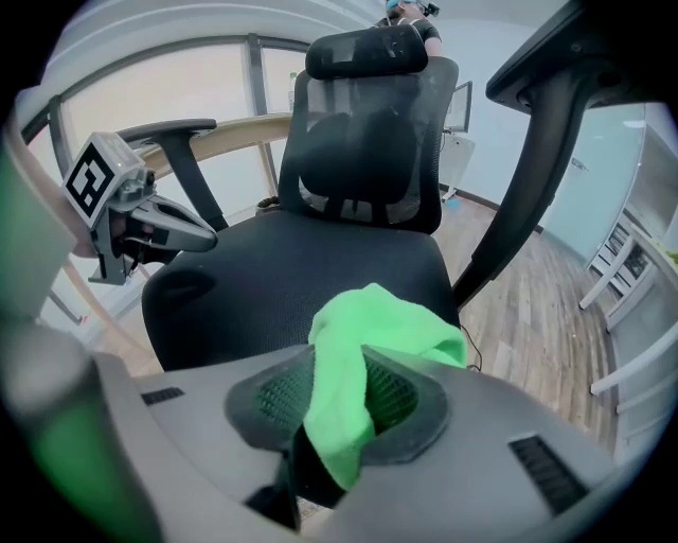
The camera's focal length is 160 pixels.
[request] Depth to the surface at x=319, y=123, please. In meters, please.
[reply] 0.359 m
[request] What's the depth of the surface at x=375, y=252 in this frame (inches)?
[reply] 10.5 in
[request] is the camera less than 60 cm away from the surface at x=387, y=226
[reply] yep
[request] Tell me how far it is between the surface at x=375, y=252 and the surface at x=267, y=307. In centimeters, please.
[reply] 18.6 cm
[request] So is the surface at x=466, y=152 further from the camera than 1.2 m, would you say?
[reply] yep
